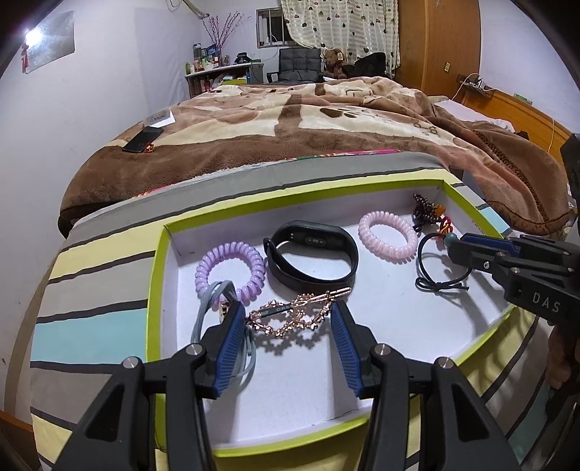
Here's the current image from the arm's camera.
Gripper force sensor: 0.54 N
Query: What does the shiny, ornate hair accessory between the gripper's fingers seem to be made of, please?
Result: It seems to be made of metal.
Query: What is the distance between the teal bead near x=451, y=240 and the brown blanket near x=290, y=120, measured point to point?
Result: 61.8 cm
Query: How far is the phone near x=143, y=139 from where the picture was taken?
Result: 54.2 cm
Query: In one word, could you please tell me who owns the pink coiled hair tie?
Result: Unknown
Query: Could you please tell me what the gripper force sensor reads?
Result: 0.54 N
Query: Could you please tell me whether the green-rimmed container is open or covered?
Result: Open at the top
